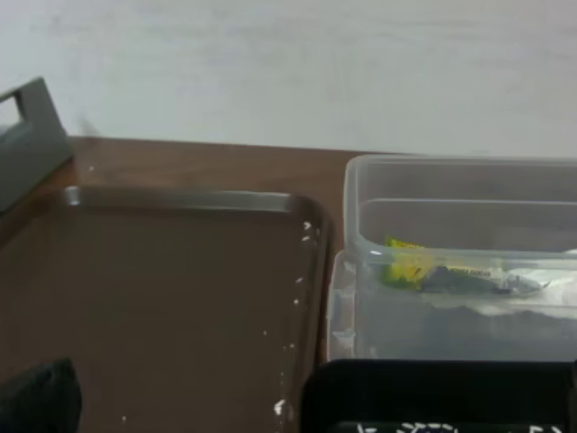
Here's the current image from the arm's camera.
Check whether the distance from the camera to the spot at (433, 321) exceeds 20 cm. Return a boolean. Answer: True
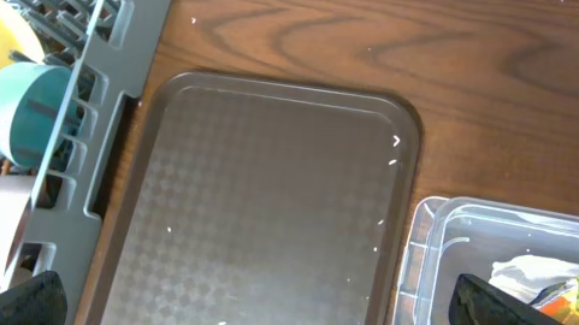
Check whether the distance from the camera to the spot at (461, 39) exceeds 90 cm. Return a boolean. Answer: False
